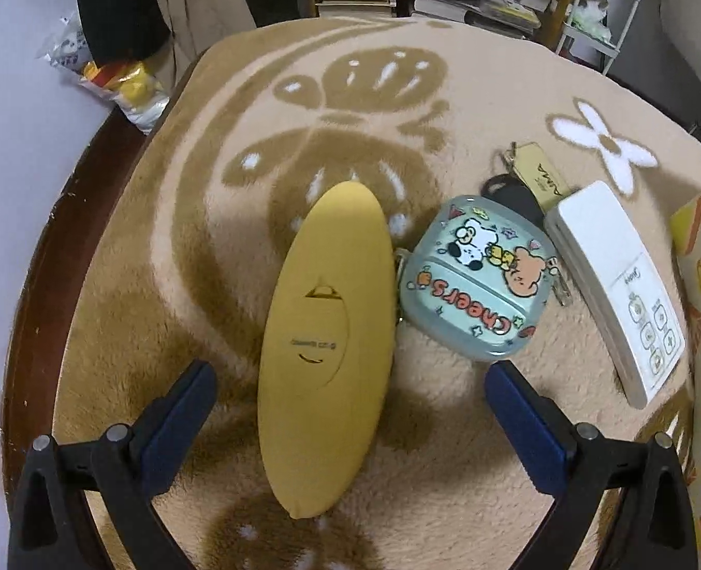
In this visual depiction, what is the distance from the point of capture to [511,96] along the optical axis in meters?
0.17

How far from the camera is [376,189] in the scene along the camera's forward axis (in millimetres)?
150

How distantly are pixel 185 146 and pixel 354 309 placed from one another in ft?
0.52

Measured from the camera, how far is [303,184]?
15.4 centimetres

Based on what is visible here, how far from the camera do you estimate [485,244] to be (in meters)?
0.11

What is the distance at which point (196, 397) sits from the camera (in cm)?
9.1

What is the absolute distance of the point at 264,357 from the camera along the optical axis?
0.422 ft

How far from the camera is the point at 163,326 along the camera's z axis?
13.4 centimetres

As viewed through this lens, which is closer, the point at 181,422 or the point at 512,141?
the point at 181,422

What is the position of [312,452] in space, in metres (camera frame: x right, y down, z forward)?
(-0.014, 0.064, 0.111)

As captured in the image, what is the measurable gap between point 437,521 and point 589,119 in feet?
0.89

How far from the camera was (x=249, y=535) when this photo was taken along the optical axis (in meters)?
0.10

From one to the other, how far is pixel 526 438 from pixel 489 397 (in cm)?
2.9

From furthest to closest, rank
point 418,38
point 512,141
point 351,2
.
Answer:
point 351,2 > point 418,38 > point 512,141

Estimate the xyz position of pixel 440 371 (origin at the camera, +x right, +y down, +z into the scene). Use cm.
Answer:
(3.5, 3.4, 11.8)

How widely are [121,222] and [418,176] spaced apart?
18.0cm

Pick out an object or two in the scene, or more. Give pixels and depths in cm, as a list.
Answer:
- white remote (615,285): 10.7 cm
- blanket (460,88): 17.2 cm
- yellow case (328,347): 11.9 cm
- cartoon case (476,280): 10.3 cm

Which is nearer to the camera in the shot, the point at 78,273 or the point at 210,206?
the point at 210,206
